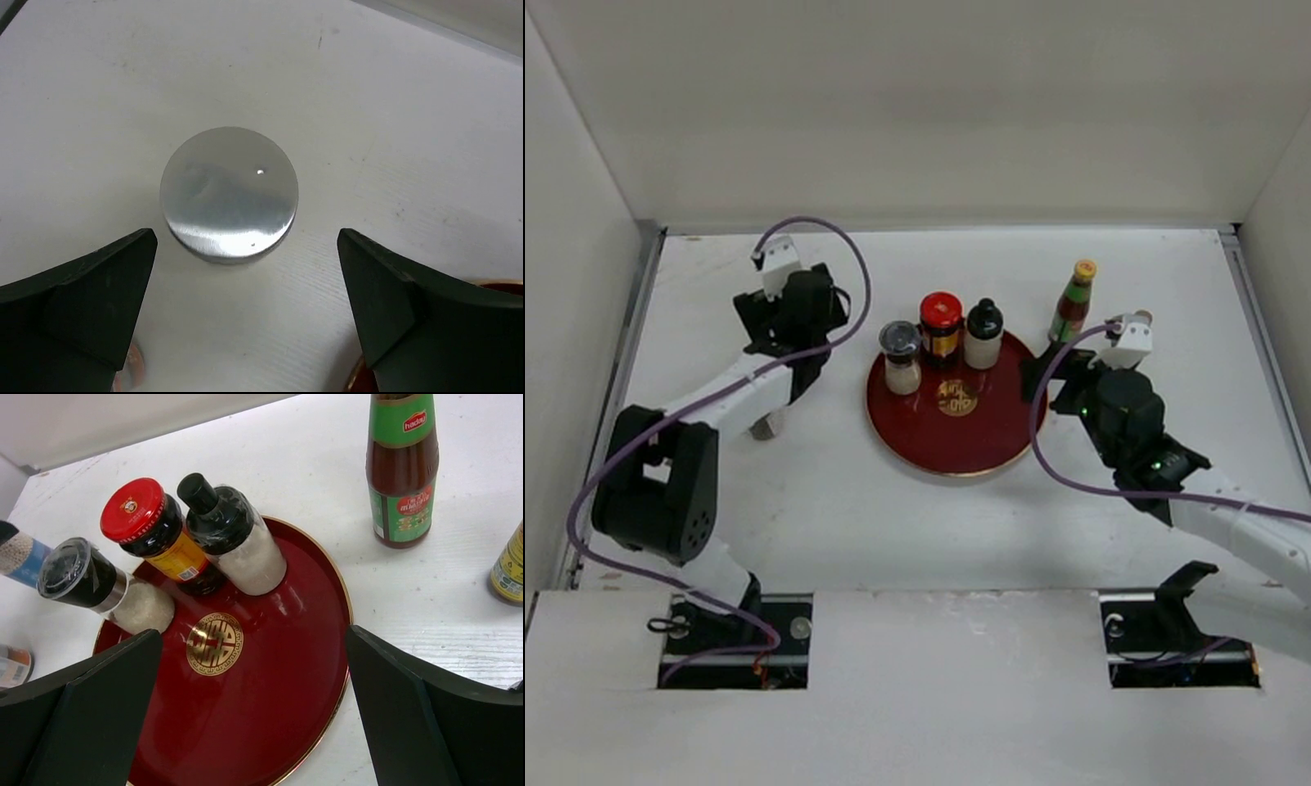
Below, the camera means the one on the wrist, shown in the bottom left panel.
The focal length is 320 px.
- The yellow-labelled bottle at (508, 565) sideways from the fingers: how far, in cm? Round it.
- right: 18 centimetres
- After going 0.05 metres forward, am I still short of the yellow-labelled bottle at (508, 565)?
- yep
